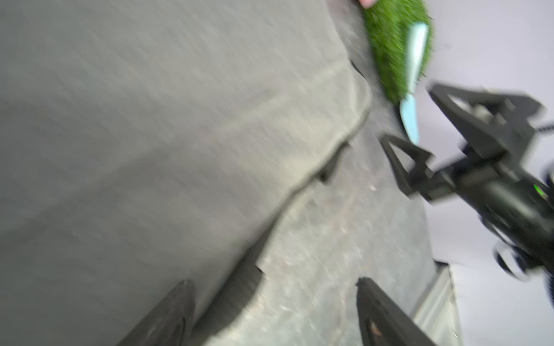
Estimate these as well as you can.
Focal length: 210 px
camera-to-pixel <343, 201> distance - 298 mm
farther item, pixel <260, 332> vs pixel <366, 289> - Pixel <260, 332>
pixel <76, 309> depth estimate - 130 mm
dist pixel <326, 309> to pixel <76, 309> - 245 mm
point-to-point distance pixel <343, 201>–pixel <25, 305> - 302 mm
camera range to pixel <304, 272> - 246 mm
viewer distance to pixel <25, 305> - 118 mm
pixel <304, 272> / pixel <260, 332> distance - 73 mm
